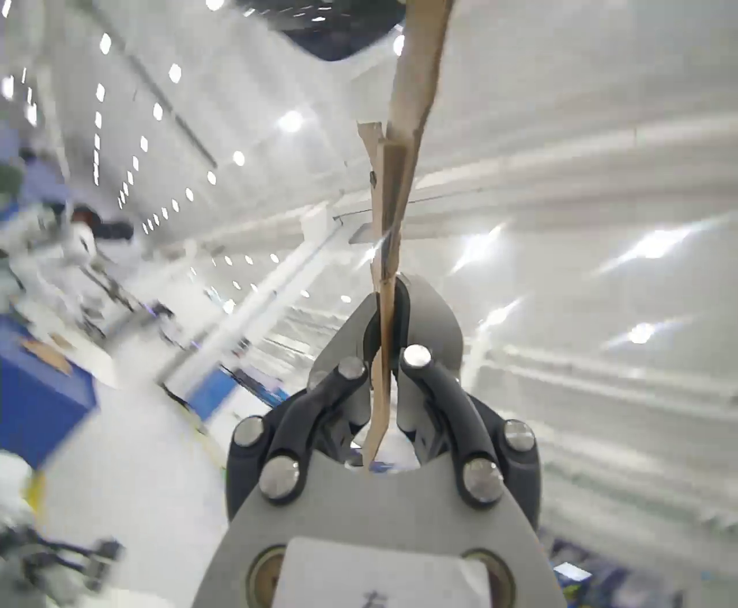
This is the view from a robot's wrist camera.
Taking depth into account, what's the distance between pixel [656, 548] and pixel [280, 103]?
Best guess: 750.7cm.
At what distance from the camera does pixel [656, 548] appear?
Somewhere near 310.8cm.
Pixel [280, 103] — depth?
Roughly 340.0cm.
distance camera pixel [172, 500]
Looks like 231.0cm.
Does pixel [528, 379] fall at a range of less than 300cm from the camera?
no
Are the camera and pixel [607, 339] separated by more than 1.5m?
yes
